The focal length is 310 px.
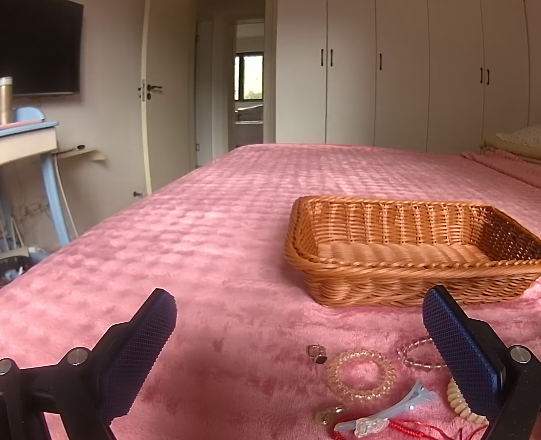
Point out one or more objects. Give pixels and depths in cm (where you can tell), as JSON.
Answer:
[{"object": "empty rectangular woven wicker basket", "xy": [420, 254]}, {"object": "pink bed", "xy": [209, 254], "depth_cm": 37.8}]

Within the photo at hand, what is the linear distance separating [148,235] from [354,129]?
1.921 m

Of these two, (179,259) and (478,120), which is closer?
(179,259)

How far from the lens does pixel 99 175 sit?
69.34 inches

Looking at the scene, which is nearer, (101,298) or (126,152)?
(101,298)

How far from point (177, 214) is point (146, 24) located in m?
2.046

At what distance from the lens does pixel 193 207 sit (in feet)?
1.847

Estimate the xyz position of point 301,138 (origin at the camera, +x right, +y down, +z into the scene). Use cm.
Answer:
(21.3, -57.9, 213.9)

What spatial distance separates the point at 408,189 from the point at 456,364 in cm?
66.6

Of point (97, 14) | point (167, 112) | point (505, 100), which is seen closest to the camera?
point (97, 14)

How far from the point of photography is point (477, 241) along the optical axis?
363 millimetres

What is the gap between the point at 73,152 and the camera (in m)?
1.459

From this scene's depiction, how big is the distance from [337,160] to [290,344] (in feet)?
2.856

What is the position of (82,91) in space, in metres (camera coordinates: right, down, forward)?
(-1.151, -0.742, 1.484)

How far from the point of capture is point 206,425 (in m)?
0.157

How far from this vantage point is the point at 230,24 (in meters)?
3.449

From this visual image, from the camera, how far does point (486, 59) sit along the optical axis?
5.523 feet

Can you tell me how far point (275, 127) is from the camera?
216.2 centimetres
